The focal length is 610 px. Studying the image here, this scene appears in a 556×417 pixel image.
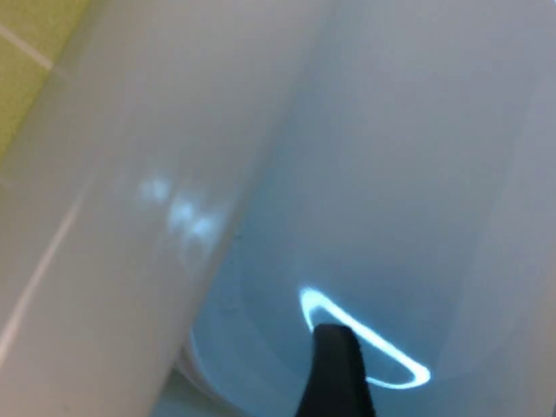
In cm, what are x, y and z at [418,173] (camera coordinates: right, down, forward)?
(5.9, -1.5, 25.9)

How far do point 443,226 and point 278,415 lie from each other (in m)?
0.115

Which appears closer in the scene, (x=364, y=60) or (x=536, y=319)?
(x=364, y=60)

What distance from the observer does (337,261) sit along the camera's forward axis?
0.233 m

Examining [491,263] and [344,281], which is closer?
[344,281]

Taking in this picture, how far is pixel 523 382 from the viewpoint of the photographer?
309mm

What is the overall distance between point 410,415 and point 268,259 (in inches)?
4.35

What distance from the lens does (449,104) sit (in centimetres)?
26.8

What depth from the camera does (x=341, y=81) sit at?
22.8cm

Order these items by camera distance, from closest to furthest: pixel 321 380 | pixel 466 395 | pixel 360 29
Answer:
pixel 321 380 < pixel 360 29 < pixel 466 395

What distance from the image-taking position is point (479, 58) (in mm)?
278

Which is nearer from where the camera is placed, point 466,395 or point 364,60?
point 364,60

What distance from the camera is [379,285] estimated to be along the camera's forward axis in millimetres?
250

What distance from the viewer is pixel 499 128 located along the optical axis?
0.288m

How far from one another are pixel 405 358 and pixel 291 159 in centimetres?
10.9

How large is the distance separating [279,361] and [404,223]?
8.1cm

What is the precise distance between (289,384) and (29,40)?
145 mm

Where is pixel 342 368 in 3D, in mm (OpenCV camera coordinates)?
(10, 25, 96)

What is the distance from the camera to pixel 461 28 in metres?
0.270

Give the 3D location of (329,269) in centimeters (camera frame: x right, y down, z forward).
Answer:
(1.9, 2.3, 23.0)

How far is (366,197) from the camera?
0.789ft

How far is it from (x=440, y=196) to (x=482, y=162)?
31mm

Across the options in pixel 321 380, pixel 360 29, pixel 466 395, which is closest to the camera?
pixel 321 380
